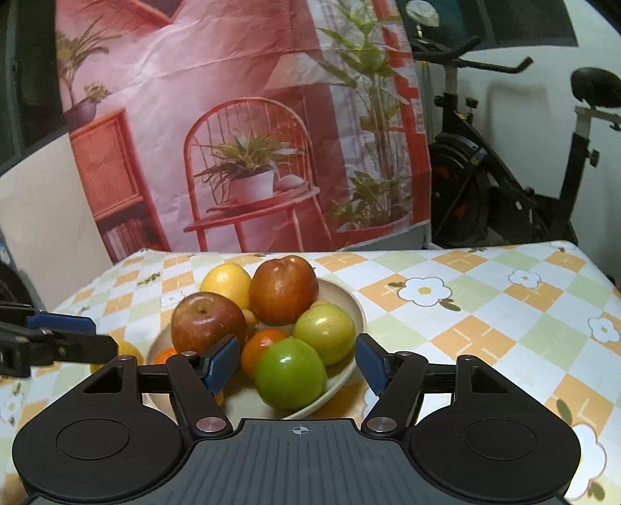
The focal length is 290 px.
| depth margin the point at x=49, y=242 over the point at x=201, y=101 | 0.21 m |
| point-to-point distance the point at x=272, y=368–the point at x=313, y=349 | 0.03 m |
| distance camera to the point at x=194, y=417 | 0.06 m |
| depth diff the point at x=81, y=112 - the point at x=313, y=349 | 0.41 m |
